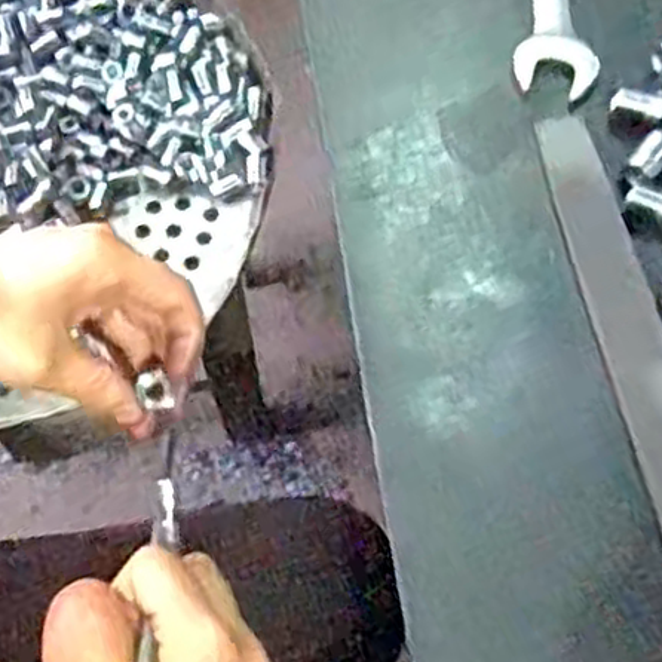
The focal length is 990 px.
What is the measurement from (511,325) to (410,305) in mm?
39

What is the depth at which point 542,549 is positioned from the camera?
353 millimetres

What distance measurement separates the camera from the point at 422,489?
0.361 metres

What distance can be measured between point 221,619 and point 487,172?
0.676ft

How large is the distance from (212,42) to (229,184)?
109mm

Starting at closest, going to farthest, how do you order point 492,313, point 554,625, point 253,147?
point 554,625, point 492,313, point 253,147

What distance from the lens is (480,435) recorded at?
365mm

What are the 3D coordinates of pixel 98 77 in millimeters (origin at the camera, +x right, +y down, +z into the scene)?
(-156, -170, 652)

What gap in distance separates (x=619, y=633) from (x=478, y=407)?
0.089 meters

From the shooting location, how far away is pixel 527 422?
0.365m

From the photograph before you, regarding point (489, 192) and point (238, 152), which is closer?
point (489, 192)

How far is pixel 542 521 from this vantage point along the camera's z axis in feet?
1.169

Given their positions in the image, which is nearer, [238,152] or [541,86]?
[541,86]

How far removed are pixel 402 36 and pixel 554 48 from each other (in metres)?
0.192

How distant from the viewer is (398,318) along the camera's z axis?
387 mm

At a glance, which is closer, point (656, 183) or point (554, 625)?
point (554, 625)

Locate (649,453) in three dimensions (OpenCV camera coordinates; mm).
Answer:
(111, 43, 359)

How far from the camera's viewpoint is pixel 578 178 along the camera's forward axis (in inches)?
15.92

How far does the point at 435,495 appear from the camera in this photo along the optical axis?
360 millimetres

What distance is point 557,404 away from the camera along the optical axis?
1.201 ft

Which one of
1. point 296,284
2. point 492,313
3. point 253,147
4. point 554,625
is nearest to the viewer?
point 554,625

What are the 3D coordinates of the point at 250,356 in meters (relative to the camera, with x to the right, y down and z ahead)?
(-0.082, 0.026, 0.999)

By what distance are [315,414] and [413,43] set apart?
1.516ft
